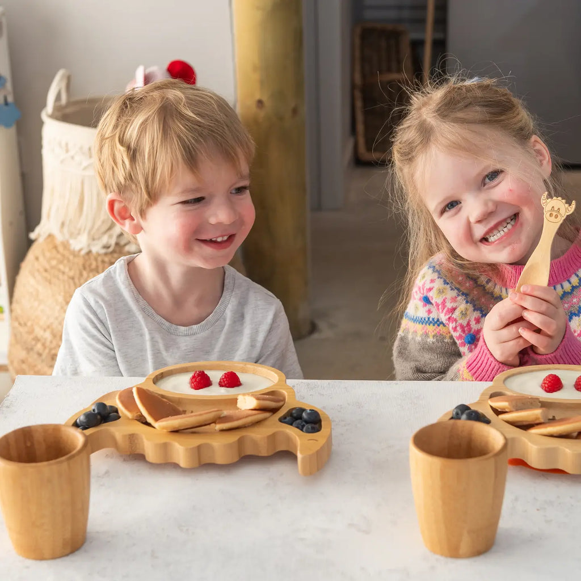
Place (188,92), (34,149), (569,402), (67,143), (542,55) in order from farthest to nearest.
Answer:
1. (542,55)
2. (34,149)
3. (67,143)
4. (188,92)
5. (569,402)

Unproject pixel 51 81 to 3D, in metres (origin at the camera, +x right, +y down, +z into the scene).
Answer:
(-0.73, -0.64, 2.44)

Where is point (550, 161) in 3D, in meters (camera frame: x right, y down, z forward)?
(0.41, -0.20, 1.25)

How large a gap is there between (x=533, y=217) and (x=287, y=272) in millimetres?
1473

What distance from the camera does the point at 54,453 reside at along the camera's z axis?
0.68 meters

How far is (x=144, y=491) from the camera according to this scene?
744 millimetres

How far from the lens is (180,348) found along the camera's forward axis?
1.27 meters

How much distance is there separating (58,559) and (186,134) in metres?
0.67

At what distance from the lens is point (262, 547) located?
0.65m

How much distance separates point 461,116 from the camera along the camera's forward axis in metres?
1.22

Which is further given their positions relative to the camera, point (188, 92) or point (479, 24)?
point (479, 24)

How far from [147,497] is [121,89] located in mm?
1909

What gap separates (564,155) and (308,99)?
1.74 m

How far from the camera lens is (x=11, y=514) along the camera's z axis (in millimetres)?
630

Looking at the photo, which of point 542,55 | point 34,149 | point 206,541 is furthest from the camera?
point 542,55

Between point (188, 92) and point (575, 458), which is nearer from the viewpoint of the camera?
point (575, 458)

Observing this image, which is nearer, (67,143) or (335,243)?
(67,143)

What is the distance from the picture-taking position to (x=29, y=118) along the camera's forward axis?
2.49 m

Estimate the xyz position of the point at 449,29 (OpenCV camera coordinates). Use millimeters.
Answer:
(935, -1537, 4715)

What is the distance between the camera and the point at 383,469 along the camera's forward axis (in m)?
0.77

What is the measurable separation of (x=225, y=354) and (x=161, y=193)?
0.92ft

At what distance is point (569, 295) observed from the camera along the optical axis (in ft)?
4.20

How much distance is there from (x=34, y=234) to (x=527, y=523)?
1850mm
